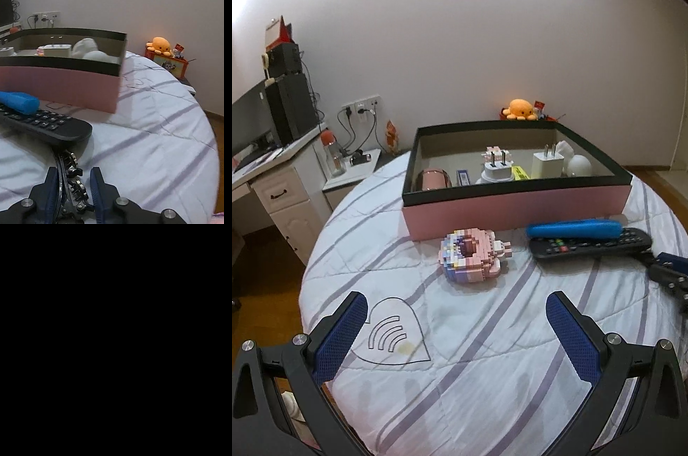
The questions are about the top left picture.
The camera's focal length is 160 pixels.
**Tell me by how much point <153, 87> is farther from the camera than point <26, 128>. [mm]**
139 millimetres

**In terms of depth, which comes first from the camera: point <106, 209> or the metal clip @ <72, 183>?**
Point <106, 209>

**Out of point <50, 63> and point <165, 176>, which one is the farther away?**
Point <50, 63>

**What depth would a depth sensor at the camera report for point <54, 135>? [mm]**
113 millimetres

**Could you estimate how far point <84, 13> is from the camera? [mm]**
1123 millimetres

**distance the metal clip @ <72, 183> and point <50, 63>
[mm]**
128 millimetres

**How far is point <106, 209> to point <54, 135>? [mm]**
67 millimetres

